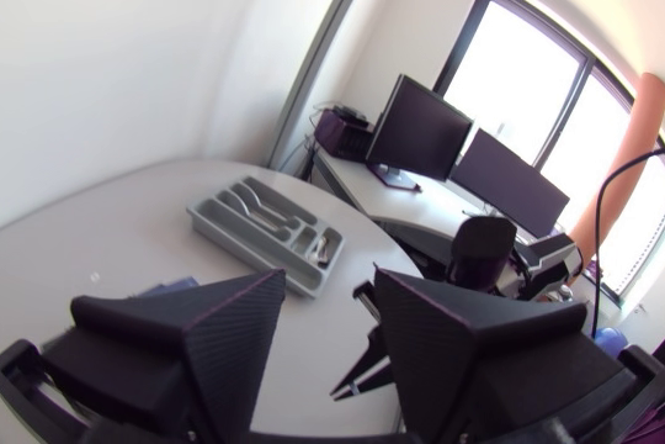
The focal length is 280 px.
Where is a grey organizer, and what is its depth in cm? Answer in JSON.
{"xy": [243, 217], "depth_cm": 64.7}
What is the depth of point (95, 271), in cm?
38.3
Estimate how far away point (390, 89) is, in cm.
207.7
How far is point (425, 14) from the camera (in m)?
1.787
